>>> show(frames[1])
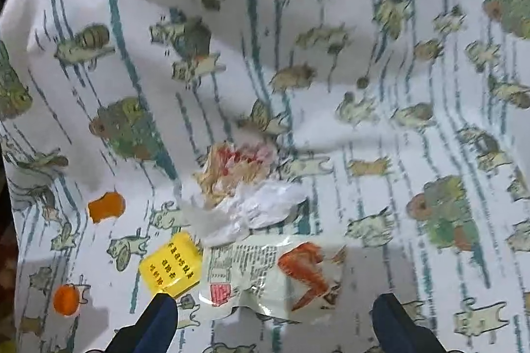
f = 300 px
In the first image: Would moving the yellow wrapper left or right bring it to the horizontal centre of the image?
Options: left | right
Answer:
right
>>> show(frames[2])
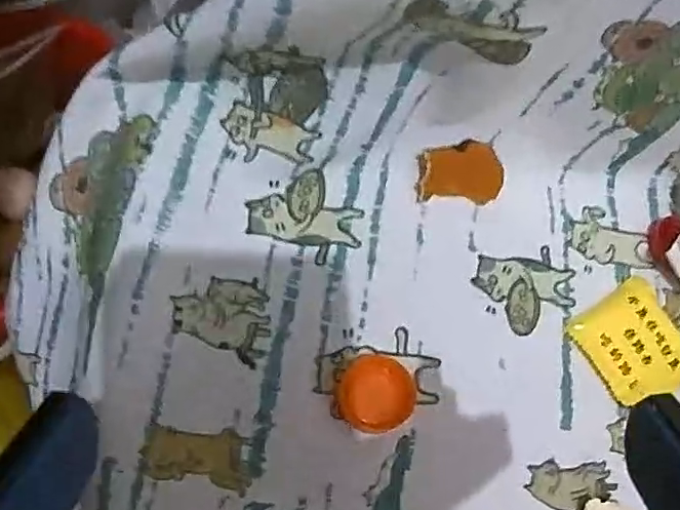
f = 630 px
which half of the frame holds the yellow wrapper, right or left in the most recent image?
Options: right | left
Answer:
right
